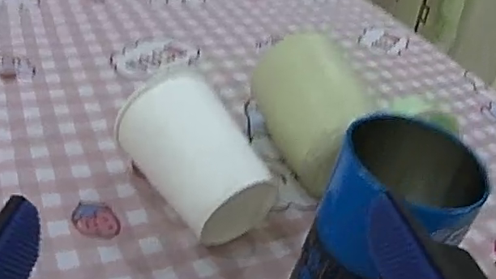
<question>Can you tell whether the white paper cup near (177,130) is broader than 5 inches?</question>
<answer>No</answer>
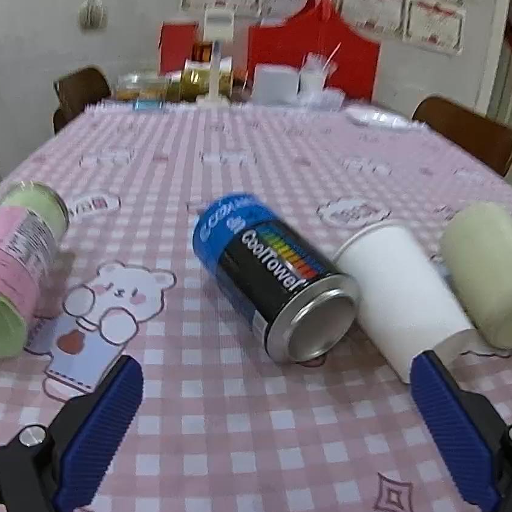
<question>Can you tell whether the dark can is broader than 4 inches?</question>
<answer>No</answer>
